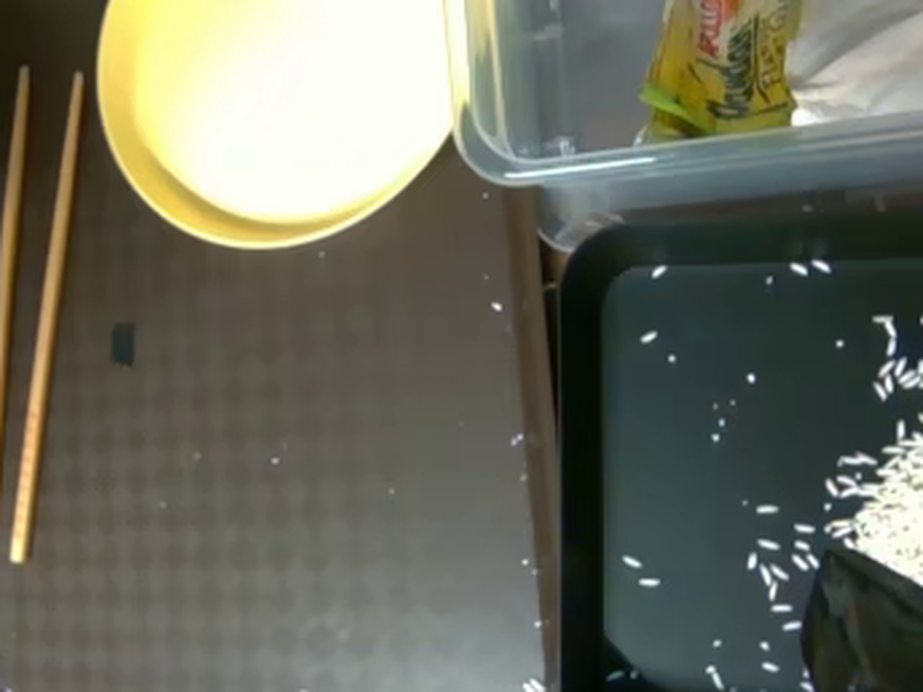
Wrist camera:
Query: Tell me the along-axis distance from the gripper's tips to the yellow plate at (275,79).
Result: About 325 mm, forward only.
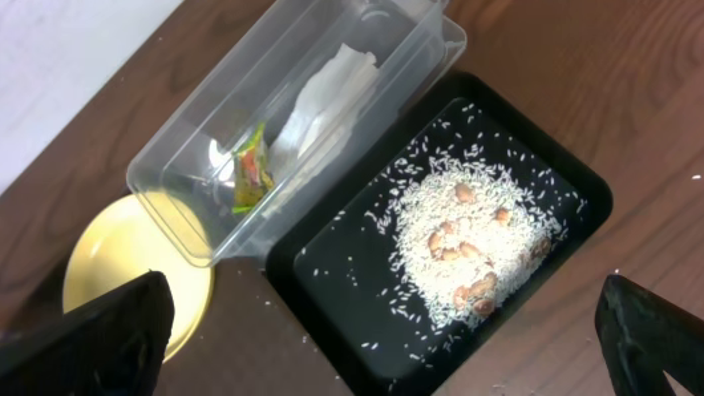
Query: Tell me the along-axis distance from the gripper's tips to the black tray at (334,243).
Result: About 282 mm, forward only.
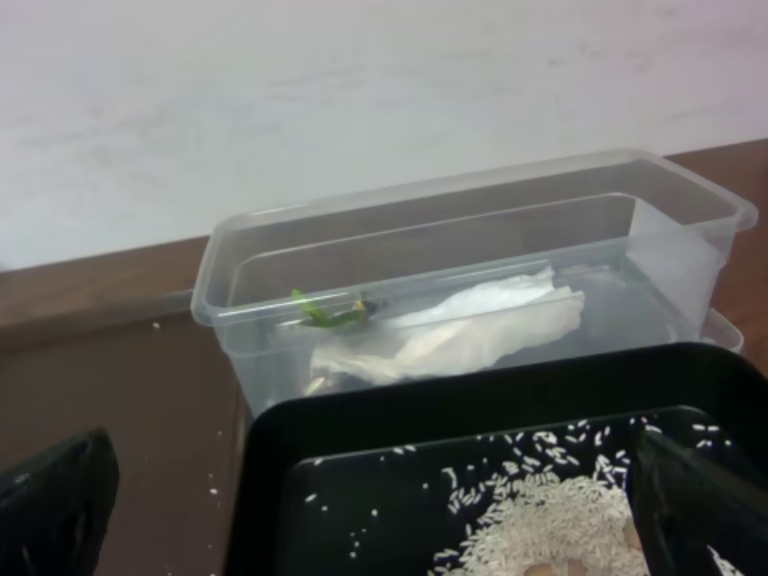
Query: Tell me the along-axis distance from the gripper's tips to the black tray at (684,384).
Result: About 176 mm, forward only.
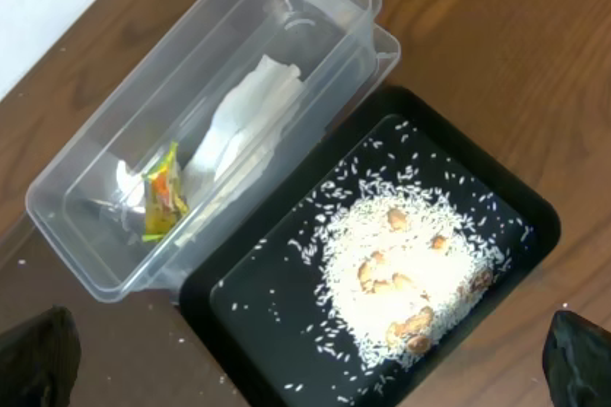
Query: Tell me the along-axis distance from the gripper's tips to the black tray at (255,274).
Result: About 281 mm, forward only.
